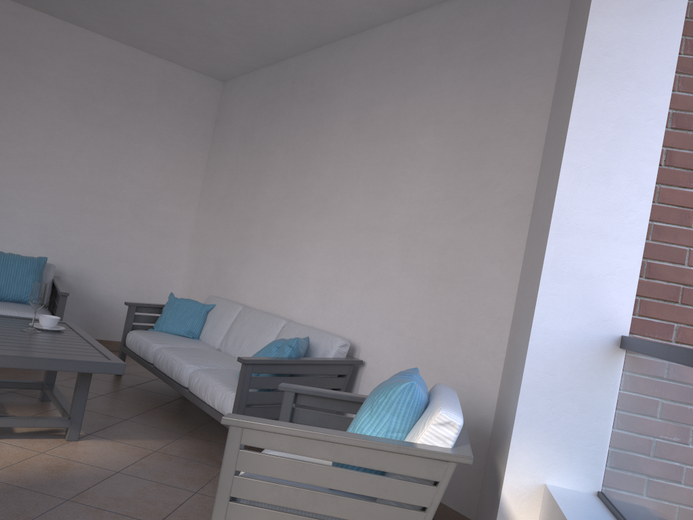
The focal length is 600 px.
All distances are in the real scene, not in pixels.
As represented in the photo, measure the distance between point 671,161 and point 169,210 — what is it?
4843mm

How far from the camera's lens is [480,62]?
11.0 feet

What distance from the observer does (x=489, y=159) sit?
10.4 ft

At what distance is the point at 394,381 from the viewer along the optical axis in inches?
84.2

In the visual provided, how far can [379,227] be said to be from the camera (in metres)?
3.80

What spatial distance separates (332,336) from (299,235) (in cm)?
112

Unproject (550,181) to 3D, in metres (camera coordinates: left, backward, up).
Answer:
(-0.85, -2.51, 0.33)

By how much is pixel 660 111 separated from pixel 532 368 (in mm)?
1095

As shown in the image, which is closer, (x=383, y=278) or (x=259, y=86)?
(x=383, y=278)

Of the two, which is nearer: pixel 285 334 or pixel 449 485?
pixel 449 485

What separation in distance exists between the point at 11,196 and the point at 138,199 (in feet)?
3.59

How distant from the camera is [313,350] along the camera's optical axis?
12.2ft

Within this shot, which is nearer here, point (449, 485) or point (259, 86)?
point (449, 485)

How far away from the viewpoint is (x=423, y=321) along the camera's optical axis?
3.35 meters

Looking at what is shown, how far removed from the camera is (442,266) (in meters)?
3.31

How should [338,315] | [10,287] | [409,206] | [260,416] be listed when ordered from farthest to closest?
[10,287]
[338,315]
[409,206]
[260,416]

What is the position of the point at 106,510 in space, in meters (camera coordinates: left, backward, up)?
(0.98, -2.44, -1.02)

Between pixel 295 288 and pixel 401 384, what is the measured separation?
2507 mm

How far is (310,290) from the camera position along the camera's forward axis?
169 inches

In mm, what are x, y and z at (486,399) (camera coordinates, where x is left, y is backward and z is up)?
(-680, -2922, -680)

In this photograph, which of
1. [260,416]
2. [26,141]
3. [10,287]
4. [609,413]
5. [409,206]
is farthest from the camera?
[26,141]

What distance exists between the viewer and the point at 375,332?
3.66 meters

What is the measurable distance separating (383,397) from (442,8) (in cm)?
263
